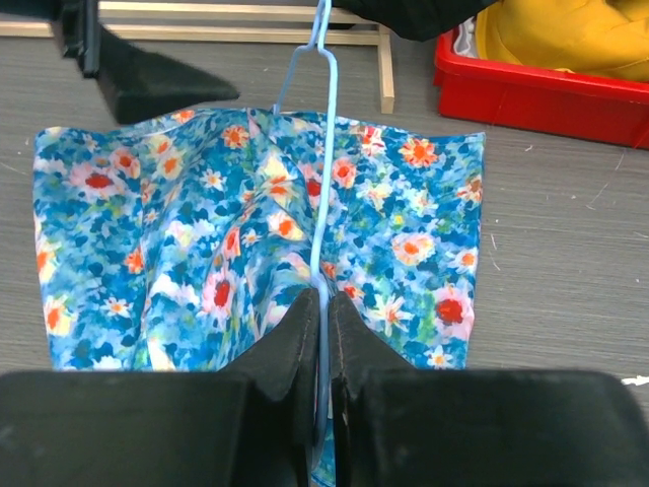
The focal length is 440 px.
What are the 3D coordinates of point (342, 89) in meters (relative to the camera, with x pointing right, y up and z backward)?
(0.021, 0.176, -0.504)

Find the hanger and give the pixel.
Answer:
(325,162)

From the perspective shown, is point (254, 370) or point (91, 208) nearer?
point (254, 370)

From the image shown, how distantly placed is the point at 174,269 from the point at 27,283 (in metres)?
0.13

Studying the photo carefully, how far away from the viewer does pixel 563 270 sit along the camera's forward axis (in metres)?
0.37

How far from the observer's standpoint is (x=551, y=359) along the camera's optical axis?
322 millimetres

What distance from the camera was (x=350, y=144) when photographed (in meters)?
0.43

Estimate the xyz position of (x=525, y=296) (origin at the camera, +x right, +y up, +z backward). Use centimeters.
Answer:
(16.4, -4.3, -35.2)

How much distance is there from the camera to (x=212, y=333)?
0.31 metres

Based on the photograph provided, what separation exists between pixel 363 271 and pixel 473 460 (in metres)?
0.32

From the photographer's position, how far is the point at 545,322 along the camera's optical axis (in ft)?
1.12

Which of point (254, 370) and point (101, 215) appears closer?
point (254, 370)

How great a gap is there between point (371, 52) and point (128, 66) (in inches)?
14.33

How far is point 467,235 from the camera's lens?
1.217ft

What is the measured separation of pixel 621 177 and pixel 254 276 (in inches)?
14.94

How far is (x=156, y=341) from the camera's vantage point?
0.30m

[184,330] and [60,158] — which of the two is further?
[60,158]

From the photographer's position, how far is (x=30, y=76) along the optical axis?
20.34 inches
